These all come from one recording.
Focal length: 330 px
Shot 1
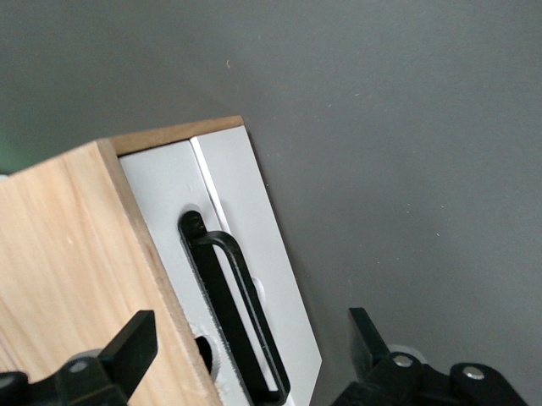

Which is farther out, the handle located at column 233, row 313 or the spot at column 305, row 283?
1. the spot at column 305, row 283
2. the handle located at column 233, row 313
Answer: 1.
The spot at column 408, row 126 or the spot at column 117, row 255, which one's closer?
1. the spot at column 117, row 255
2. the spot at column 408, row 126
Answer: 1.
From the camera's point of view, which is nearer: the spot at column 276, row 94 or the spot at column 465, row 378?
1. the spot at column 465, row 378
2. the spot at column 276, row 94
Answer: 1.
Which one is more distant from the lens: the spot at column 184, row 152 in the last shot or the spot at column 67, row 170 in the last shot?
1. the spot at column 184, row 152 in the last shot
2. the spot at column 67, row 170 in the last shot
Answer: 1.
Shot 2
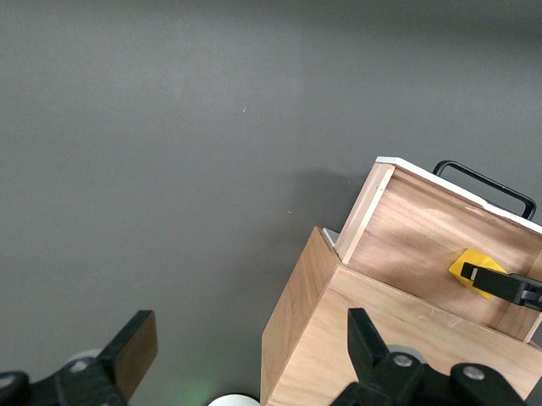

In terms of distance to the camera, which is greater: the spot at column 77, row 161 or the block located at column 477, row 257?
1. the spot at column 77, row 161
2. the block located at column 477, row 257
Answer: 1.
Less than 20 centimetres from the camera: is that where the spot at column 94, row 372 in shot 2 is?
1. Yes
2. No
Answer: 1.
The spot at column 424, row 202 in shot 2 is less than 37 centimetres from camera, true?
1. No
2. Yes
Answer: 1.
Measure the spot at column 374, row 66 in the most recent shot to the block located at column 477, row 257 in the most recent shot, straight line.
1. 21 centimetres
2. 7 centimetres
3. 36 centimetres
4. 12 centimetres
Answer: 3.
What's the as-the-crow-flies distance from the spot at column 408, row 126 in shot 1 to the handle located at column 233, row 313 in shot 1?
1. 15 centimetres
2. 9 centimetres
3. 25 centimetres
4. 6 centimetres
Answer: 3.
